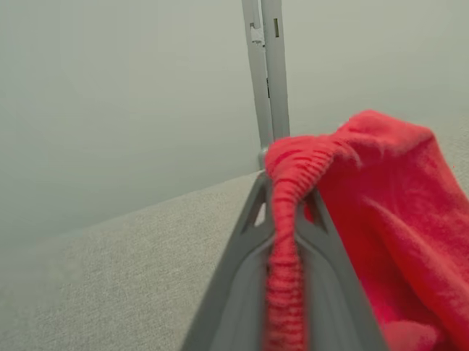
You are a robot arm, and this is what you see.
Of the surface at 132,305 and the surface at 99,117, the surface at 99,117 is higher.
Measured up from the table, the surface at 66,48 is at 14 cm.
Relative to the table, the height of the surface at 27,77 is 11 cm.
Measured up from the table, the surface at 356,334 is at 18 cm.
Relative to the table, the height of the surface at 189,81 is 5 cm.
